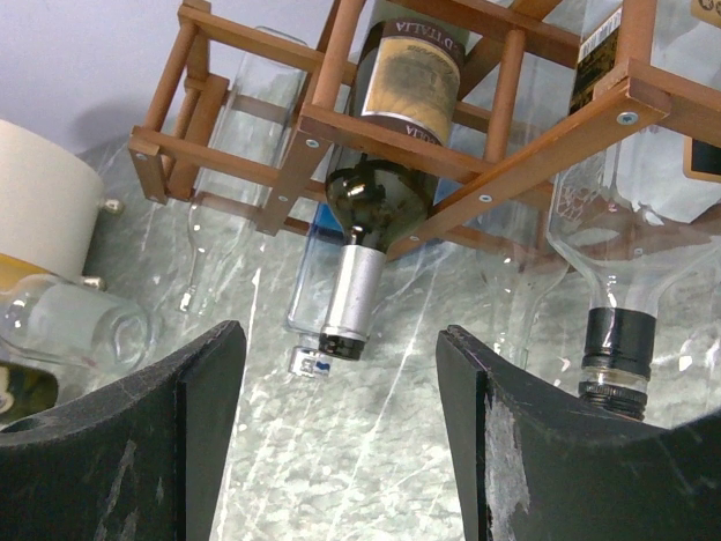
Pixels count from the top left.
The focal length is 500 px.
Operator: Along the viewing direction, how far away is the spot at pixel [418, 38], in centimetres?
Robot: Approximately 32.3 centimetres
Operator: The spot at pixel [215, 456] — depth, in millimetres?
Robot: Approximately 120 millimetres
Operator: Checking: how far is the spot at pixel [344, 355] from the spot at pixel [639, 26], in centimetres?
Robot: Approximately 21.9 centimetres
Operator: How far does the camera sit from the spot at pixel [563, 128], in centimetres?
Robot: Approximately 21.3 centimetres
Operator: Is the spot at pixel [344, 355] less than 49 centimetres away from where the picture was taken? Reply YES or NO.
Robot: YES
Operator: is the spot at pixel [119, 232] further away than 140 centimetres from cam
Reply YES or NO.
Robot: NO
